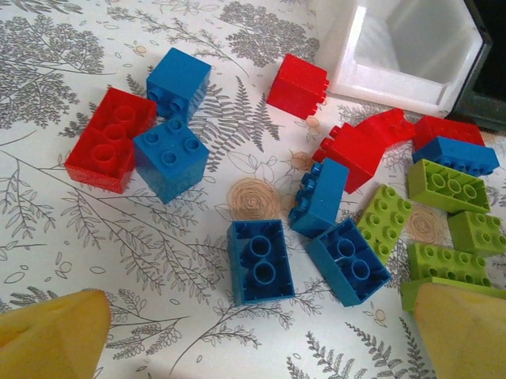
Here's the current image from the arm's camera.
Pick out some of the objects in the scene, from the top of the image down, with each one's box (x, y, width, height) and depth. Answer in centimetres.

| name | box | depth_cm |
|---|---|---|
| white plastic container | [310, 0, 172, 118] | 31.9 |
| blue toy brick | [146, 48, 65, 72] | 20.9 |
| red toy brick | [266, 54, 63, 65] | 24.2 |
| red toy brick | [65, 88, 92, 105] | 18.7 |
| red toy brick | [356, 108, 59, 41] | 26.8 |
| red toy brick | [413, 115, 72, 35] | 27.9 |
| blue toy brick | [134, 117, 75, 86] | 17.5 |
| red toy brick | [313, 123, 71, 70] | 22.8 |
| blue toy brick | [413, 137, 87, 40] | 26.4 |
| blue toy brick | [289, 158, 60, 80] | 20.0 |
| green toy brick | [408, 159, 82, 54] | 25.1 |
| green toy brick | [357, 185, 55, 80] | 23.1 |
| green toy brick | [448, 212, 58, 45] | 24.1 |
| blue toy brick | [307, 219, 84, 87] | 19.9 |
| blue toy brick | [227, 220, 68, 86] | 18.5 |
| green toy brick | [408, 242, 82, 45] | 23.0 |

